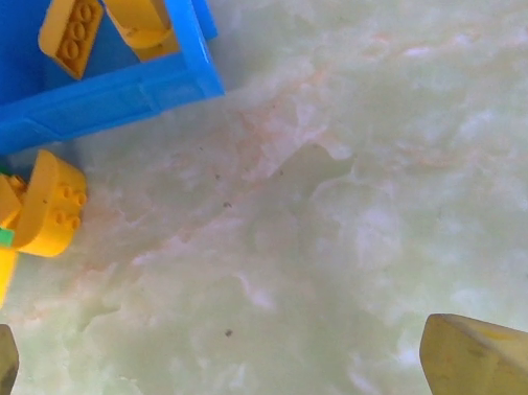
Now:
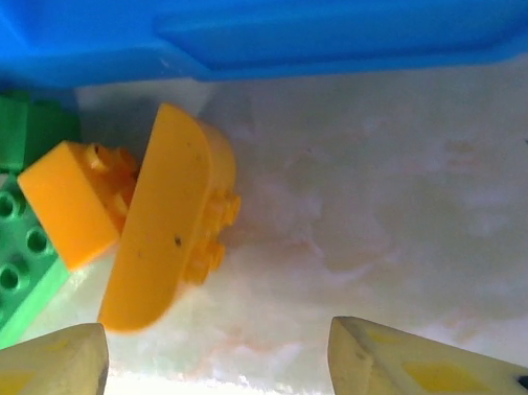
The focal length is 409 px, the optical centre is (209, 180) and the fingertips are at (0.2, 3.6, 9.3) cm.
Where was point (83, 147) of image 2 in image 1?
[9, 176]
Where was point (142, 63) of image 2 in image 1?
[28, 132]
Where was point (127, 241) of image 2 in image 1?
[24, 207]
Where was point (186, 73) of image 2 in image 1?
[52, 138]
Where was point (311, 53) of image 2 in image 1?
[94, 121]
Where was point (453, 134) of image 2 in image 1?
[173, 150]
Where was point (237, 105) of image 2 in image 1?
[86, 156]
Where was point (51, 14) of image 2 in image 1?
out of view
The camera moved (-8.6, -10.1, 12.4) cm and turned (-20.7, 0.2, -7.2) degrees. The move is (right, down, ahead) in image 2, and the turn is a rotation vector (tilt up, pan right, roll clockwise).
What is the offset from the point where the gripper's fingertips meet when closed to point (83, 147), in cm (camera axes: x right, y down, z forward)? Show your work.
Match in image 1: (9, 176)
Lens distortion: small
Corrected for the turn = (9, 176) rotated by (20.7, -0.2, 7.2) degrees = (2, -7)
Shift in y = -7 − 147 = -154 px
Pixels from centre = -7 − 180 = -187 px
Depth = (focal length × move down − pixels from centre × move ahead) ÷ shift = (409 × (-10.1) − (-187) × 12.4) ÷ (-154) = (-4130.9 − (-2318.8)) ÷ (-154) = -1812.1 ÷ (-154) = 11.8 cm
Right of the camera = (x − centre x) × depth ÷ focal length = (83 − 209) × 11.8 ÷ 409 = -3.6 cm
Down from the camera = (y − centre y) × depth ÷ focal length = (147 − 180) × 11.8 ÷ 409 = -1.0 cm
From the fingertips = (right, down, depth) − fingertips = (-3.6, -1.0, 11.8) − (0.2, 3.6, 9.3) = (-3.8, -4.6, 2.5) cm
Would closing now pinch that exact spot? no
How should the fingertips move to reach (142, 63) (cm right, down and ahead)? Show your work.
Match in image 1: (28, 132)
Lens distortion: small
Corrected for the turn = (28, 132) rotated by (20.7, -0.2, 7.2) degrees = (21, -59)
Shift in y = -59 − 63 = -122 px
Pixels from centre = -59 − 180 = -239 px
Depth = (focal length × move down − pixels from centre × move ahead) ÷ shift = (409 × (-10.1) − (-239) × 12.4) ÷ (-122) = (-4130.9 − (-2963.6)) ÷ (-122) = -1167.3 ÷ (-122) = 9.6 cm
Right of the camera = (x − centre x) × depth ÷ focal length = (142 − 209) × 9.6 ÷ 409 = -1.6 cm
Down from the camera = (y − centre y) × depth ÷ focal length = (63 − 180) × 9.6 ÷ 409 = -2.7 cm
From the fingertips = (right, down, depth) − fingertips = (-1.6, -2.7, 9.6) − (0.2, 3.6, 9.3) = (-1.8, -6.3, 0.3) cm
Would closing now pinch that exact spot? no
